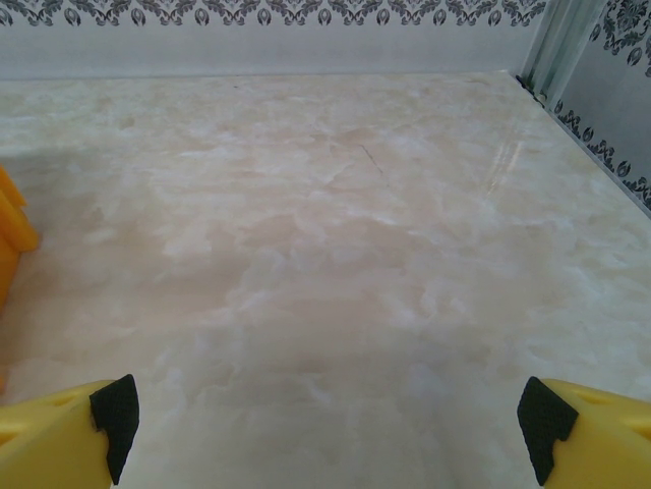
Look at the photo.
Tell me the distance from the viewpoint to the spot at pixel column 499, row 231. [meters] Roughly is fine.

0.26 m

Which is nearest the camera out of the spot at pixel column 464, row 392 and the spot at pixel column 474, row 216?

the spot at pixel column 464, row 392

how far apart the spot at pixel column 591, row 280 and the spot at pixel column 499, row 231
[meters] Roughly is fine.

0.06 m

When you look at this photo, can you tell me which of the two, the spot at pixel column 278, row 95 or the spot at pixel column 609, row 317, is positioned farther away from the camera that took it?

the spot at pixel column 278, row 95

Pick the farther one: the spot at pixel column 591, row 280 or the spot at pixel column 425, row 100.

the spot at pixel column 425, row 100

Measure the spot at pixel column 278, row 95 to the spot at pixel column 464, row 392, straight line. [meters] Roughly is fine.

0.30 m

